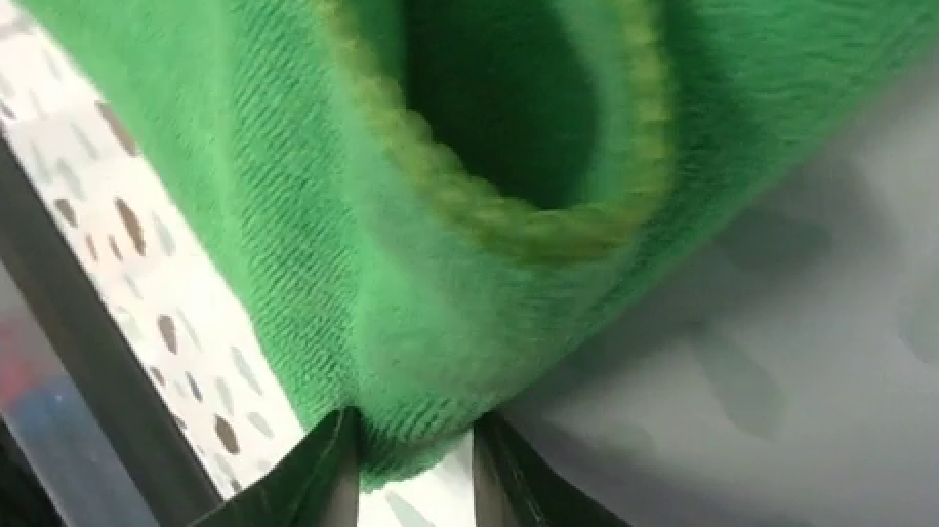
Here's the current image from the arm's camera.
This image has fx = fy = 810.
The distance from the fingertips to the green towel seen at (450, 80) is 67 mm.
